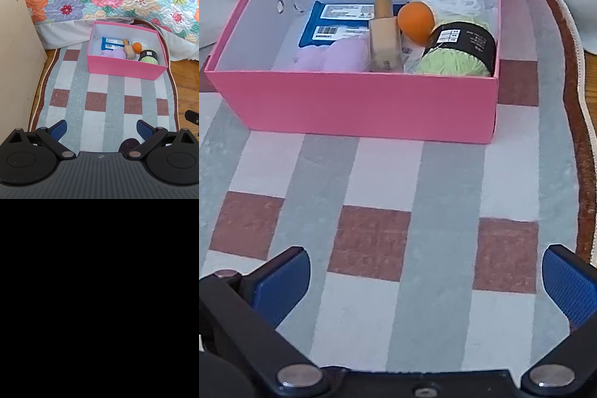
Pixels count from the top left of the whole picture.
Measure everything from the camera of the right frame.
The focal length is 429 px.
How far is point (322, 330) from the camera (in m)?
0.34
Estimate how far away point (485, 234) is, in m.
0.38
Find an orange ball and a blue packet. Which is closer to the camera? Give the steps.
Orange ball: pixel (416, 18), depth ~ 44.5 cm
Blue packet: pixel (332, 23), depth ~ 51.1 cm
Depths: 44.5 < 51.1
Closer: orange ball
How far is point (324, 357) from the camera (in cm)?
33.1
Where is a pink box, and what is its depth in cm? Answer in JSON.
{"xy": [367, 105], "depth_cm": 39.3}
